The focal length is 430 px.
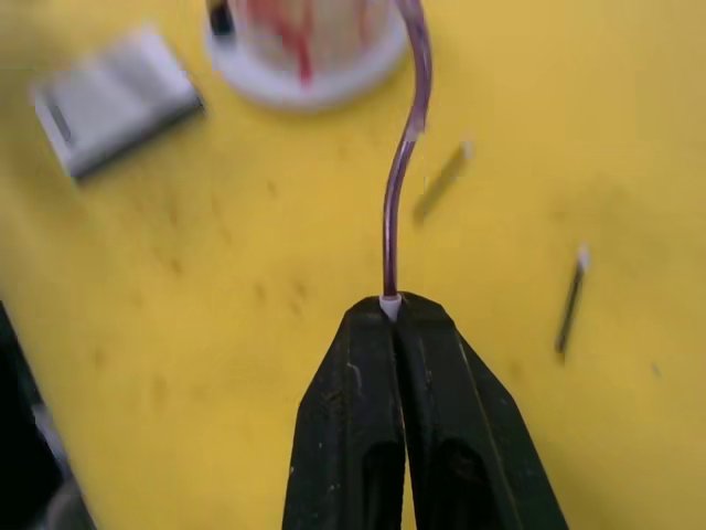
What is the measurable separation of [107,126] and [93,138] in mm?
10

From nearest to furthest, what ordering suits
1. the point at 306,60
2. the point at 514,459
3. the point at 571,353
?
1. the point at 514,459
2. the point at 571,353
3. the point at 306,60

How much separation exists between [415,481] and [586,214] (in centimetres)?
18.1

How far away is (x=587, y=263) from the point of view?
19.7 centimetres

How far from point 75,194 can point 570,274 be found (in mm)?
255

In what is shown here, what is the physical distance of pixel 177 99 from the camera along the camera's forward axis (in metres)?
0.238

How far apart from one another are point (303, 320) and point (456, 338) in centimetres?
12.9

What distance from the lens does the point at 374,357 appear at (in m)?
0.073

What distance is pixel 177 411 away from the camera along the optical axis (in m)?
0.192

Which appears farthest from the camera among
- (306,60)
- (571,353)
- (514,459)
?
(306,60)

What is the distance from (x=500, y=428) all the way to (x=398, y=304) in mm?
34

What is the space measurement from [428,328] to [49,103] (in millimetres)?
272

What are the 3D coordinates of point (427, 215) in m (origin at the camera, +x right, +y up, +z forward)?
(0.035, 0.025, 0.210)

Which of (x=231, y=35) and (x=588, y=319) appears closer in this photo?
(x=588, y=319)

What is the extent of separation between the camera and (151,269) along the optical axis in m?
0.213

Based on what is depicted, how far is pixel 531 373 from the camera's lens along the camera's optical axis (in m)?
0.183

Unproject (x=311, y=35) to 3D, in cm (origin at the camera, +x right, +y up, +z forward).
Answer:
(-2.1, 11.4, 21.0)

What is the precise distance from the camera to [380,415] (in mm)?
63

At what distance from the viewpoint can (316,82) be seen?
0.228 m

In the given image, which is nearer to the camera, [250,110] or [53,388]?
[53,388]

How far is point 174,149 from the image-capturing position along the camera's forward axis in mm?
234

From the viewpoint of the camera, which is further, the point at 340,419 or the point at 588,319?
the point at 588,319

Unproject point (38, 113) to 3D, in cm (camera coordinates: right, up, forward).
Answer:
(-18.1, 8.8, 24.2)
